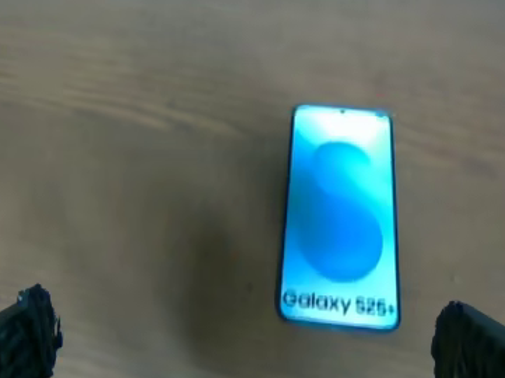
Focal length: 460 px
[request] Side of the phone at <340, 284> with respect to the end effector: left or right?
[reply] right
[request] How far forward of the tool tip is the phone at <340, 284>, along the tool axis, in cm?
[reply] 14.9
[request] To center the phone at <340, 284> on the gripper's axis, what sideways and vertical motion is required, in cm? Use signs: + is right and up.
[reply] 5.9, -11.6
